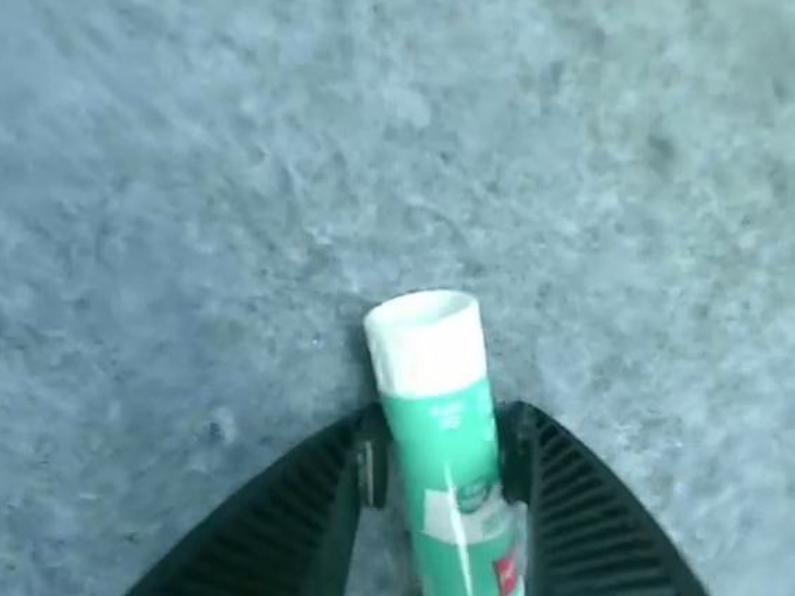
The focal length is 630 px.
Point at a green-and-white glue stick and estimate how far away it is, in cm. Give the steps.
Pixel: (423, 335)
Edges: (402, 477), (497, 462)
Size in pixels = √((497 − 402)² + (477 − 462)²) = 96 px
Actual size ≈ 1.7 cm
Depth = focal length × actual size ÷ size in pixels = 630 × 1.7 ÷ 96 = 11.2 cm
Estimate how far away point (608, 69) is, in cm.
10.7
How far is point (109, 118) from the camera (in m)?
0.109
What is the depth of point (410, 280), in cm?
11.7
